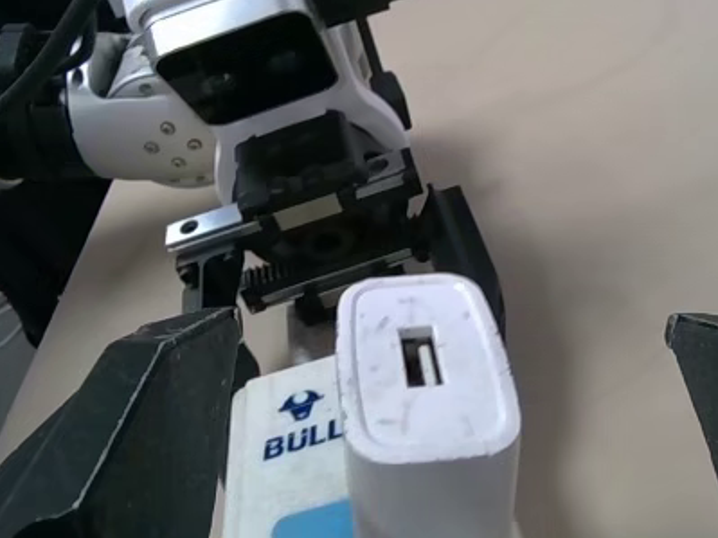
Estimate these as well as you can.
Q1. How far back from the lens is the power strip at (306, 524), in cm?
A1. 15.0 centimetres, roughly.

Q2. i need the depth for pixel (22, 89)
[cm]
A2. Depth: 21.2 centimetres.

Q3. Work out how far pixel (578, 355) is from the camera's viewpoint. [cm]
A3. Approximately 20.3 centimetres.

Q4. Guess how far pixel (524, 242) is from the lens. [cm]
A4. Its depth is about 25.1 centimetres.

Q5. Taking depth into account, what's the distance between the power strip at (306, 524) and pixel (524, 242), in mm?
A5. Looks like 138 millimetres.

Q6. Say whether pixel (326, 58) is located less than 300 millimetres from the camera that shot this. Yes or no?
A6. Yes.

